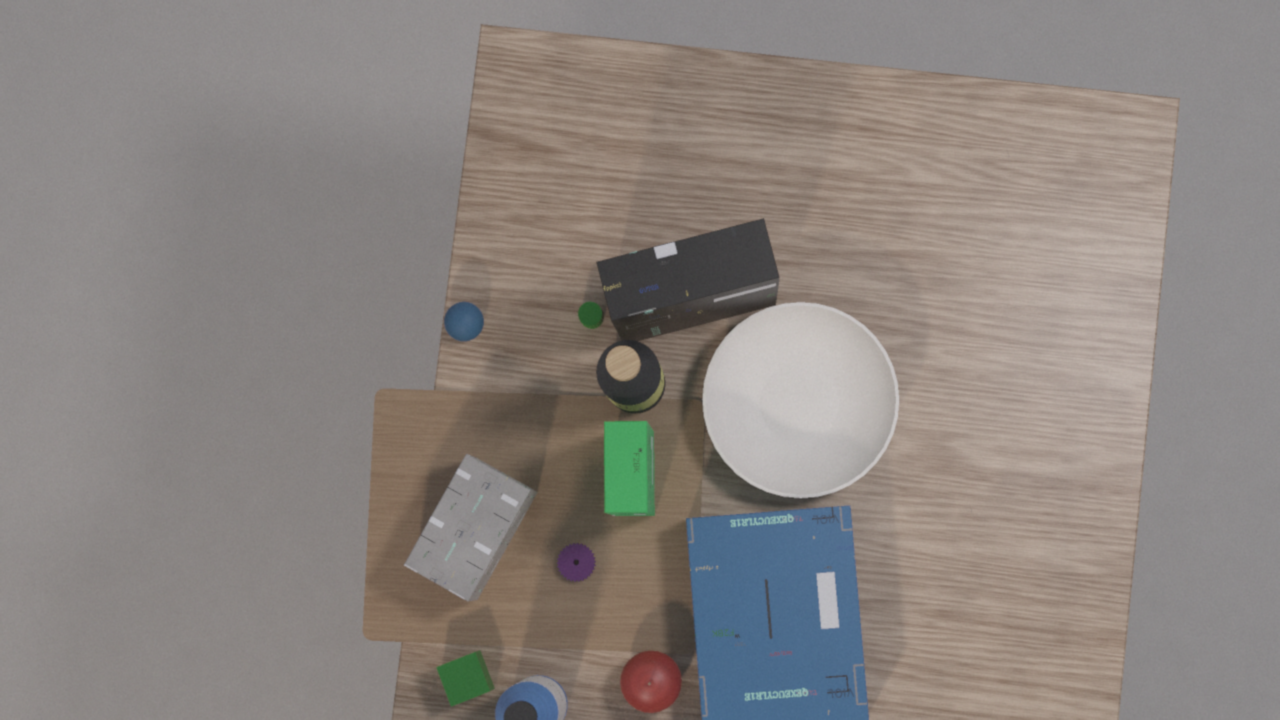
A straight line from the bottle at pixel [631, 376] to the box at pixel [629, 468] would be 0.10 m long.
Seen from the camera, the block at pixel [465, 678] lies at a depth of 2.05 m.
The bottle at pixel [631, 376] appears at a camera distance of 1.88 m.
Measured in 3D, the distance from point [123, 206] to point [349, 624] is 0.70 m.
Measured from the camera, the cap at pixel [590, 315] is 2.09 m away.
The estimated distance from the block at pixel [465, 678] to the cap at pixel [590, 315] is 0.38 m.
